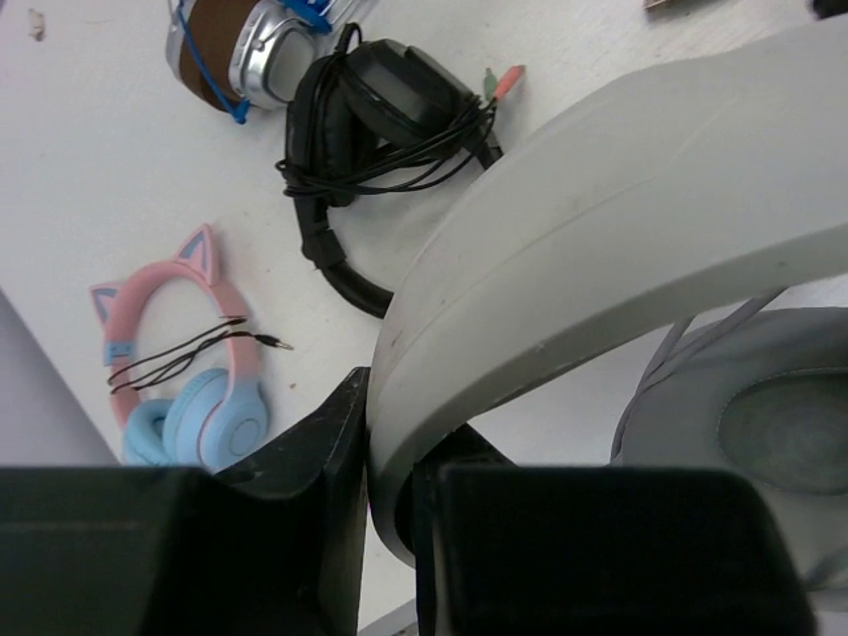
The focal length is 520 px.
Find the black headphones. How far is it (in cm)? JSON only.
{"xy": [375, 109], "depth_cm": 30.6}
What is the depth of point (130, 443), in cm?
43.6
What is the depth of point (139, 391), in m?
0.516
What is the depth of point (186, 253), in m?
0.442
